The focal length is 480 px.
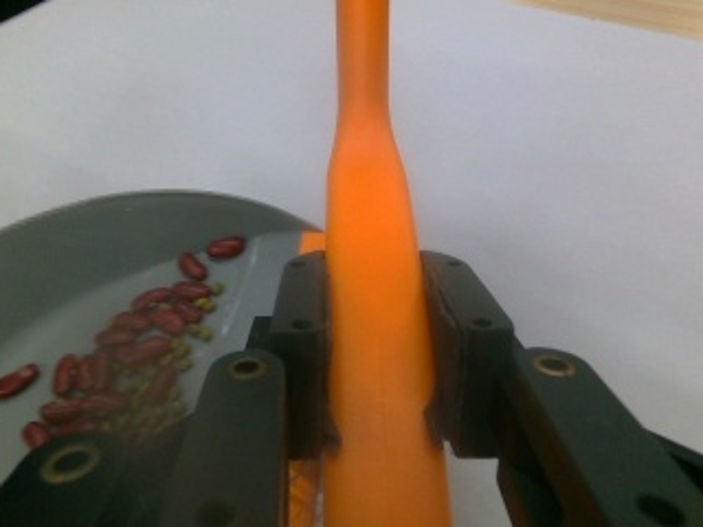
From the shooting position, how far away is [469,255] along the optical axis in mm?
194

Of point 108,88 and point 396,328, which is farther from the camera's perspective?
point 108,88

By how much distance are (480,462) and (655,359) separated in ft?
0.241

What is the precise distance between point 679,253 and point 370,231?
142 millimetres

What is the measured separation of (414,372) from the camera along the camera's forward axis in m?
0.088

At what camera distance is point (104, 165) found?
248mm

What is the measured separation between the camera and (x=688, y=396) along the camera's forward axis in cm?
15.5

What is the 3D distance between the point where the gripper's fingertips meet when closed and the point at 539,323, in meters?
0.089

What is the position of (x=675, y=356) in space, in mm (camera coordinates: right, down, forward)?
(108, 31, 163)

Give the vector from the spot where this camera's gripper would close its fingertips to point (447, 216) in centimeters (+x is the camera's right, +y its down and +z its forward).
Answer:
(3.7, -2.7, 9.5)

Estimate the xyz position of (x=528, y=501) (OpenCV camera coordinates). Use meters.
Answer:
(0.024, 0.032, 0.066)

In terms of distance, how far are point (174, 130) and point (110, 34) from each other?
0.146 meters

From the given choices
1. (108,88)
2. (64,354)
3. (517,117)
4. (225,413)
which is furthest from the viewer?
(108,88)

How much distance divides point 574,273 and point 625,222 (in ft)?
0.117

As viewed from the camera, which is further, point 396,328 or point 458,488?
point 458,488

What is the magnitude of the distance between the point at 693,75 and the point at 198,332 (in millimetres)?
275

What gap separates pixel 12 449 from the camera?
0.513 feet

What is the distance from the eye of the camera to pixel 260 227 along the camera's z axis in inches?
8.20

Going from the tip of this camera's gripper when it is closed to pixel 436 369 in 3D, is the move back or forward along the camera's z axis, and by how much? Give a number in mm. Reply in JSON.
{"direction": "back", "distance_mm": 23}

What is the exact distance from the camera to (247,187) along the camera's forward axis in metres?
0.229

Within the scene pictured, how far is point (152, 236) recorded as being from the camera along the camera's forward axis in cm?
19.9

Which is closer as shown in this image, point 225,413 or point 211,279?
point 225,413

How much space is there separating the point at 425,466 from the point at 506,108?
8.50 inches

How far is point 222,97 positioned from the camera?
277 millimetres

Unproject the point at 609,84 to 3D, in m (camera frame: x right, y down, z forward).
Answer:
(0.135, -0.094, 0.254)

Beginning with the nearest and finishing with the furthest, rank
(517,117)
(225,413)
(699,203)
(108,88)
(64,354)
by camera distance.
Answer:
(225,413) < (64,354) < (699,203) < (517,117) < (108,88)

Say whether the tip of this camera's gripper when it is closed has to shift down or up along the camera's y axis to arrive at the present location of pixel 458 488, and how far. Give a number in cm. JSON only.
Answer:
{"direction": "down", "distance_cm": 5.9}
